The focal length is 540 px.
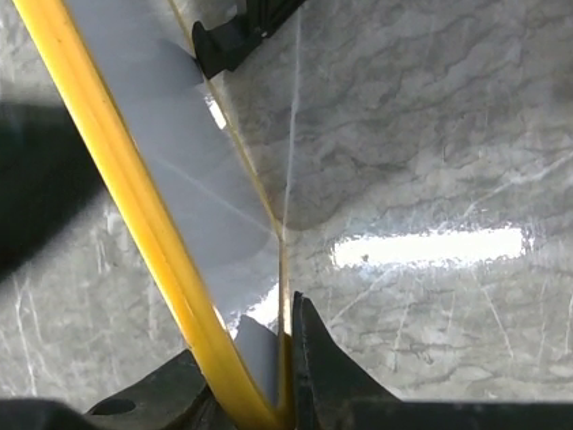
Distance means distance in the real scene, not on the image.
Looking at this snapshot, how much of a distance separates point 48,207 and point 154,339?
0.23 metres

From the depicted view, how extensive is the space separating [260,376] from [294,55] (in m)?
0.20

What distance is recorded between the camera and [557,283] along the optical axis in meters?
0.22

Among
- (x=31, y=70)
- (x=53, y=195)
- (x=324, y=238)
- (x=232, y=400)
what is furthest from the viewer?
(x=31, y=70)

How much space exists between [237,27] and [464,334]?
7.08 inches

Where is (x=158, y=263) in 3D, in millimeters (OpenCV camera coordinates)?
(-20, 7, 82)

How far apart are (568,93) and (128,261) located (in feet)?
0.95

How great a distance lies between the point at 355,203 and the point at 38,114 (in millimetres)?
145

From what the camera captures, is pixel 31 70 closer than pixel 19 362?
Yes

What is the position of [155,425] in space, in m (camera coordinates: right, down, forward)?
(-0.015, 0.025, 0.062)

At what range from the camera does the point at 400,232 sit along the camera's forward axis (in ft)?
0.82

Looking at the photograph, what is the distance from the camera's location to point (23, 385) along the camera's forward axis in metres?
0.54

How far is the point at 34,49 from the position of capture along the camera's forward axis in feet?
1.20

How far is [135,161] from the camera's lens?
8.3cm

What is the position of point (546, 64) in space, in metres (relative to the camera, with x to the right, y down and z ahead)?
(0.096, -0.056, 0.199)

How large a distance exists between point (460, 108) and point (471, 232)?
5.3 centimetres

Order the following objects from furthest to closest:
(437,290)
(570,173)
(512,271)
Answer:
(437,290)
(512,271)
(570,173)

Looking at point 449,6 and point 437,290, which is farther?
point 437,290

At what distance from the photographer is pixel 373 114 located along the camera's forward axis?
0.24 m

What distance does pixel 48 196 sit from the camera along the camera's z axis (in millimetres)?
175

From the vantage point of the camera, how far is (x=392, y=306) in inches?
10.44

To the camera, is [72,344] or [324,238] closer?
[324,238]

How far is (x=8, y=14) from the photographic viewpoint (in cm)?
36.7
